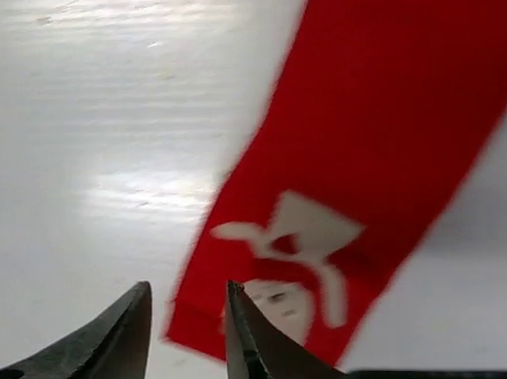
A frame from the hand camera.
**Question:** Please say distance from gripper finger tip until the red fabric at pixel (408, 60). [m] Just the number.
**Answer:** 0.118

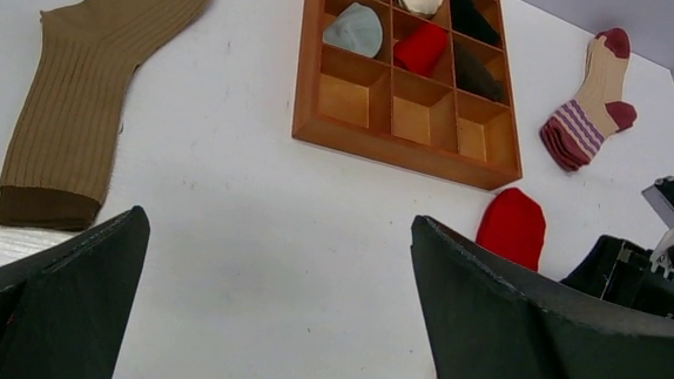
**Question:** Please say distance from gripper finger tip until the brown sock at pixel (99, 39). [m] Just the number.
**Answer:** 0.343

